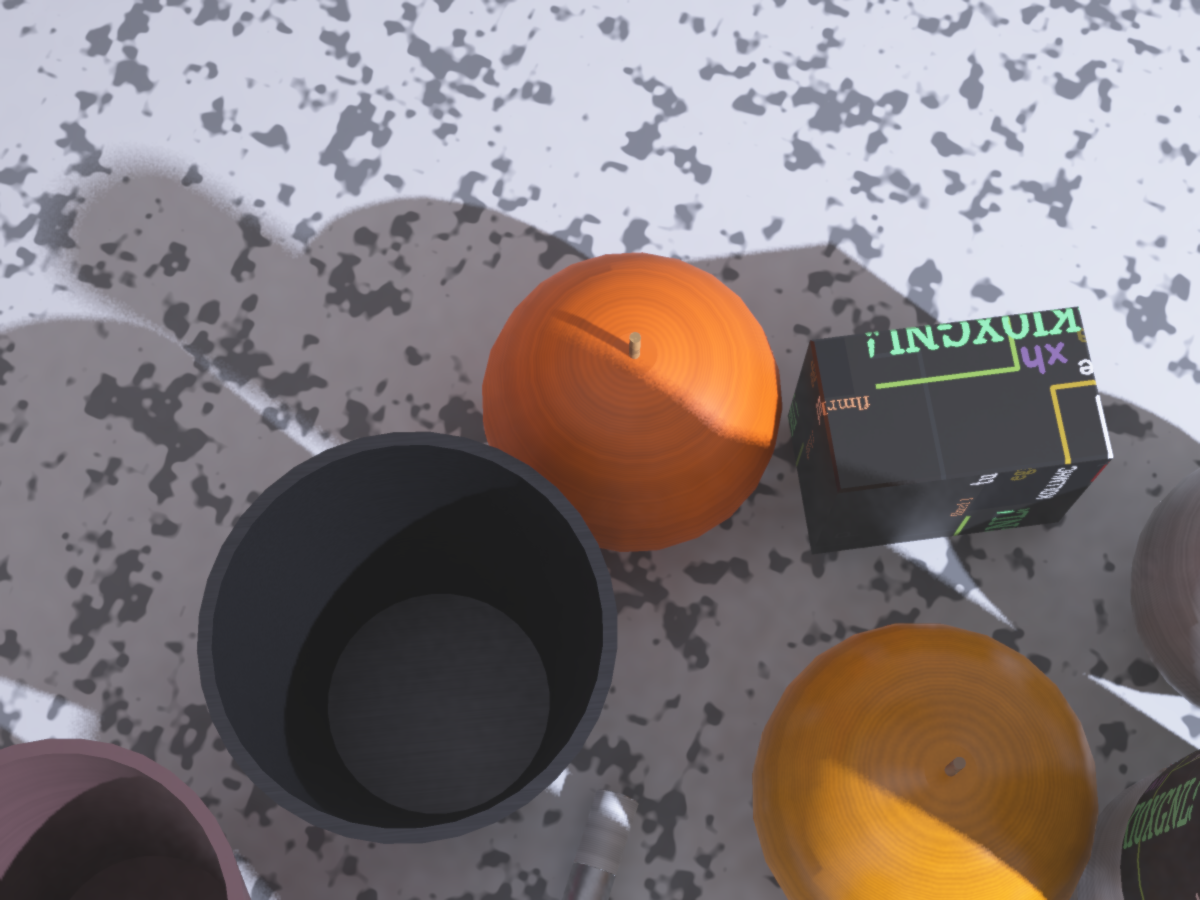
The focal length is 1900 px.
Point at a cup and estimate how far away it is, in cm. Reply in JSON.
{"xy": [407, 637], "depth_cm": 46.9}
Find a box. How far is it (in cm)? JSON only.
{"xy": [946, 429], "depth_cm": 43.1}
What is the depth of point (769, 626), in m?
0.474
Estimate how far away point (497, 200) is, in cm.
51.0
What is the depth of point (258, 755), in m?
0.386
